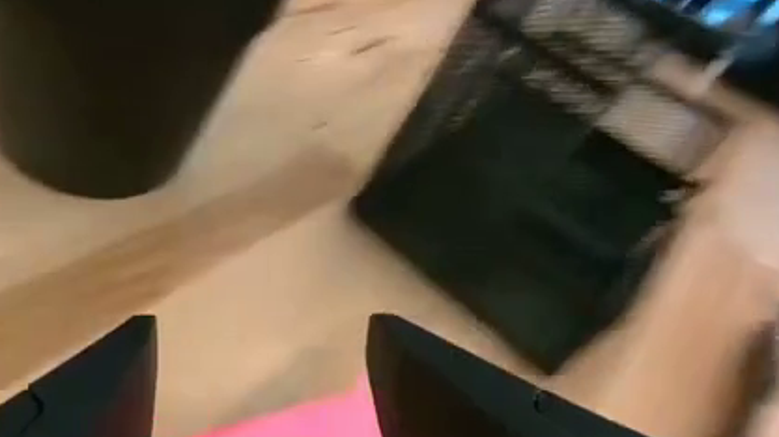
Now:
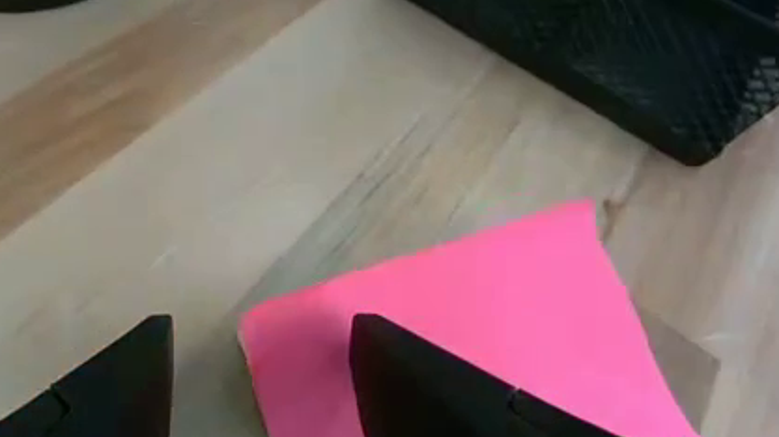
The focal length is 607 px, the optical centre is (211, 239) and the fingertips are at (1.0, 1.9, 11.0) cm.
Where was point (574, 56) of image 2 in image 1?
[478, 284]
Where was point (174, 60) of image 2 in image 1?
[189, 250]
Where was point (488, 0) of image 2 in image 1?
[419, 236]
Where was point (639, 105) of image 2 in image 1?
[518, 324]
